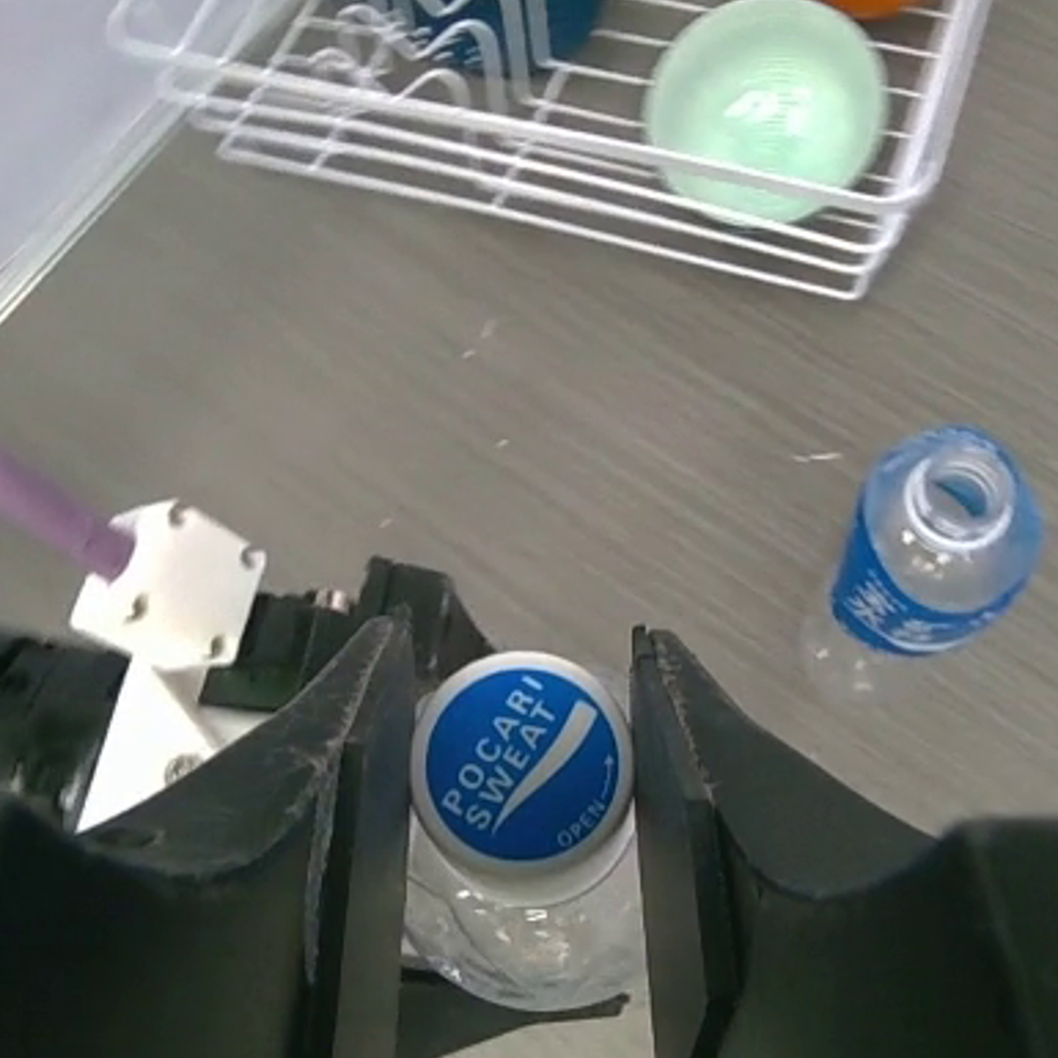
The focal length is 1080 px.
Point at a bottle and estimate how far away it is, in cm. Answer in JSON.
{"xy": [526, 910], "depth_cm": 13.4}
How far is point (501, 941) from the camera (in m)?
0.141
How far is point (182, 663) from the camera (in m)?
0.149
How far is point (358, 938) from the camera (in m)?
0.098
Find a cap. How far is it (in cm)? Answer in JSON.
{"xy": [520, 740], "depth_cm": 13.2}
